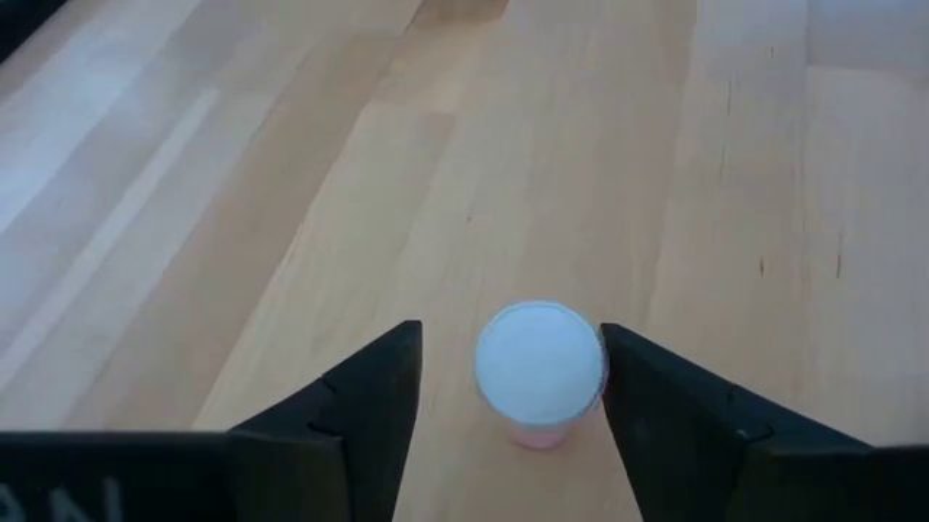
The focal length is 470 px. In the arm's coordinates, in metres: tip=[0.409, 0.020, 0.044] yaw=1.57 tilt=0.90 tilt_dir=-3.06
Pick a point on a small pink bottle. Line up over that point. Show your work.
Small pink bottle: at (540, 369)
Going straight down, the gripper lands at: (512, 347)
Gap right in the image ~ 0.006 m
Gap up in the image ~ -0.008 m
Image right, in the arm's axes = (cos(yaw), sin(yaw)) = (cos(1.57), sin(1.57)) = (0.001, 1.000)
Image up, in the arm's axes = (-sin(yaw), cos(yaw)) = (-1.000, 0.001)
Move = gap right * image right + gap up * image up = 0.006 * (0.001, 1.000) + (-0.008) * (-1.000, 0.001) = (0.008, 0.006) m
New position = tip + move = (0.409, 0.020) + (0.008, 0.006) = (0.417, 0.026) m
Distance to move = sqrt(0.008**2 + 0.006**2) = 0.010 m
Lined up before moving (within 0.02 m)? 0.010 < 0.02, so yes
